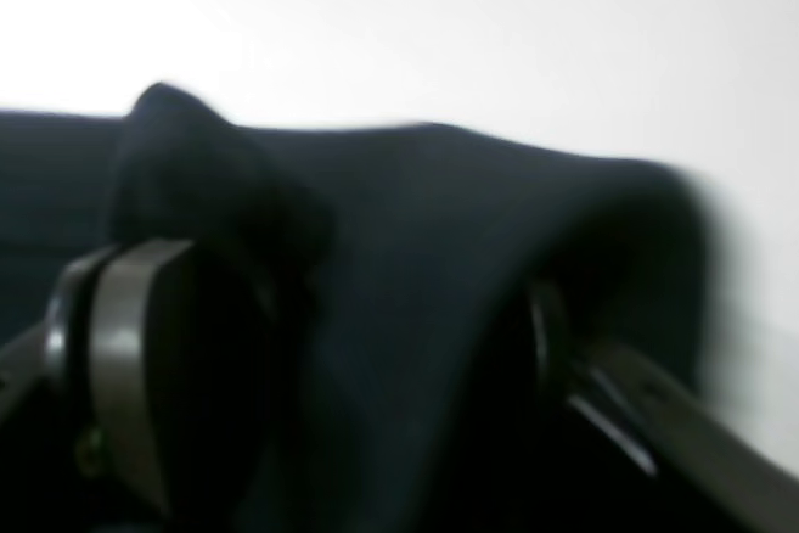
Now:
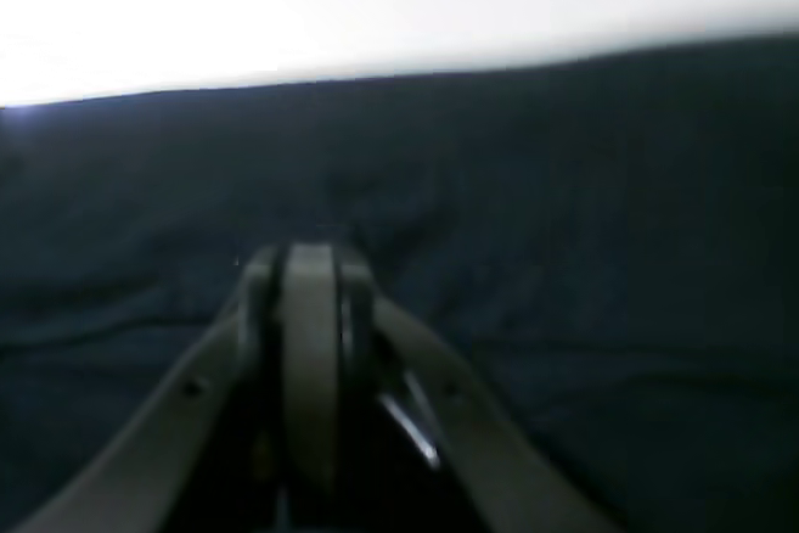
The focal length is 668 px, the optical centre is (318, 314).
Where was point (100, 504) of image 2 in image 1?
on the gripper
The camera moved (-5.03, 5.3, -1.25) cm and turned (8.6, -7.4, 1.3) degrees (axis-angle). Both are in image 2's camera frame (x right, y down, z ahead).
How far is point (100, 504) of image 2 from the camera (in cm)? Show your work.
Match in image 1: it moves with the camera, so can't triangulate
Depth by eye ≈ 6.5 cm
